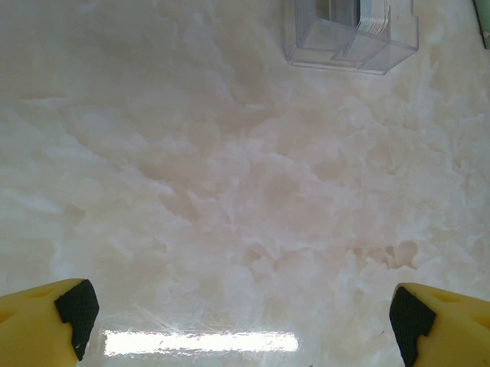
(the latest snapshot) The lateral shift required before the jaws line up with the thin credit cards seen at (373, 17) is 7.5 cm to the right.
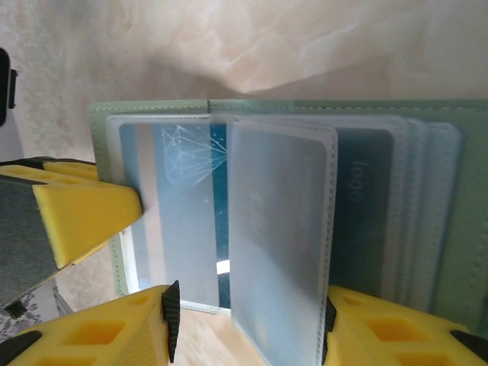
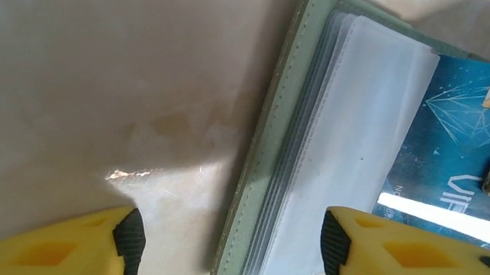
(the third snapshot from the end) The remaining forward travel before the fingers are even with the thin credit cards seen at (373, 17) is 12.6 cm.
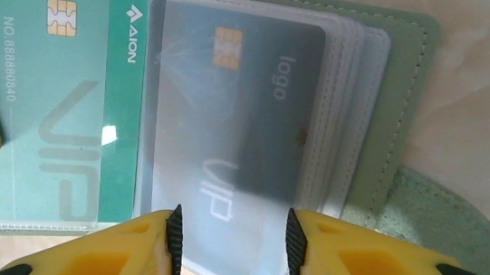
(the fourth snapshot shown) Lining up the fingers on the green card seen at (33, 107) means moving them 6.6 cm to the left and 1.7 cm up.
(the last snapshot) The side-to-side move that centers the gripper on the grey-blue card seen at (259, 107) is 0.7 cm to the right.
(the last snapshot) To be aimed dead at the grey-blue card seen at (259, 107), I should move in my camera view up.
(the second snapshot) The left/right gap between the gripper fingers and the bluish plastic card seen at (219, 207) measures 1.0 cm to the left.
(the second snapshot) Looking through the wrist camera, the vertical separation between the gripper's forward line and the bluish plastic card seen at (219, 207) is 1.1 cm up.
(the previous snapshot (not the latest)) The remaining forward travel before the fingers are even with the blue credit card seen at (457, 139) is 3.6 cm.
